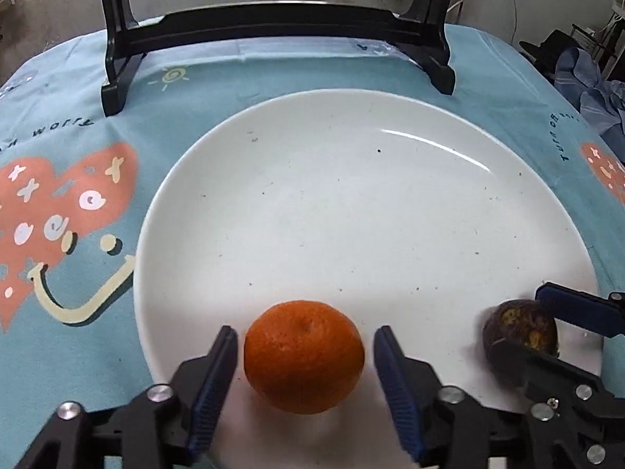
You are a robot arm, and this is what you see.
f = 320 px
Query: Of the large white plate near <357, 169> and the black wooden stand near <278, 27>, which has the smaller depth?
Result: That would be the large white plate.
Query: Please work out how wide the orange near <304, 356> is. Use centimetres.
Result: Best guess: 4.2 centimetres.
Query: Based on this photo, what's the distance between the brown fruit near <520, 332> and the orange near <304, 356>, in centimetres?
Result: About 10.3 centimetres apart.
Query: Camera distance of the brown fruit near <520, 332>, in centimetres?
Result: Looks like 12.2 centimetres.
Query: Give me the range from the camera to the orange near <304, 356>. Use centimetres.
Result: About 9.9 centimetres from the camera.
